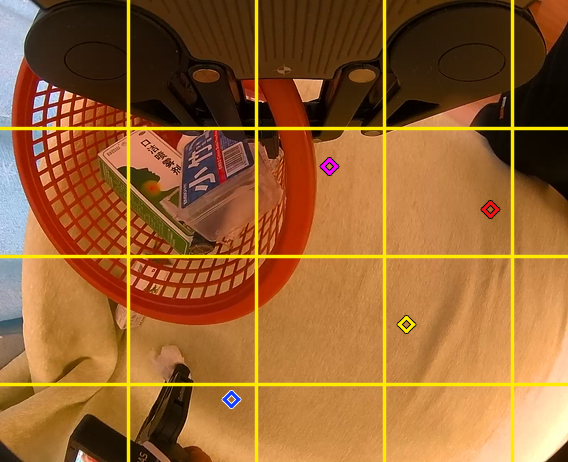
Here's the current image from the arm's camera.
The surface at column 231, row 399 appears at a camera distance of 26.3 cm.
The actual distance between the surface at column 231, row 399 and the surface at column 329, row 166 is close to 32.6 cm.
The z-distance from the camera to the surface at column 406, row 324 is 22.8 cm.
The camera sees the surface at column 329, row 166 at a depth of 26.4 cm.
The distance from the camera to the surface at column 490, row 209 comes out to 21.8 cm.
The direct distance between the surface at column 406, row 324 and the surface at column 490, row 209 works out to 15.3 cm.
